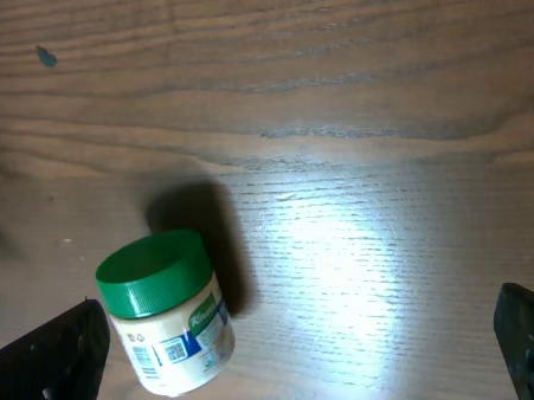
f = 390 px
Would a sideways shift to the camera's left take the gripper toward or away from the barcode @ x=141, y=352?
(A) away from (B) toward
B
Going from the bottom of the image toward the top, which do you get to later: the green lid or the barcode?
(A) the green lid (B) the barcode
A
To centre the green lid, which direction would be productive to pan, right or left?
(A) right (B) left
B
To shove the barcode toward the middle of the image, which side of it do you press on, left or right?
(A) left (B) right
A
Hand placement for shoving the green lid toward the gripper: right or left side of it, from the camera's view?
(A) left (B) right
A
